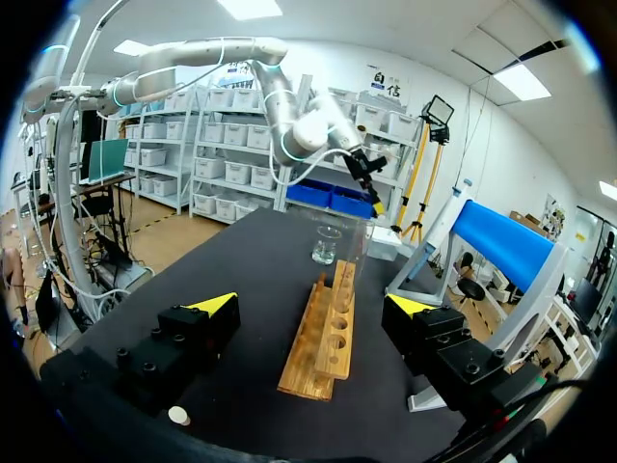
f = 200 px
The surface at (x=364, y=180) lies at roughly 0.56 meters from the camera.
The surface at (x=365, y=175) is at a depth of 0.56 meters.
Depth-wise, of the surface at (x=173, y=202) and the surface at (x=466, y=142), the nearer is the surface at (x=466, y=142).
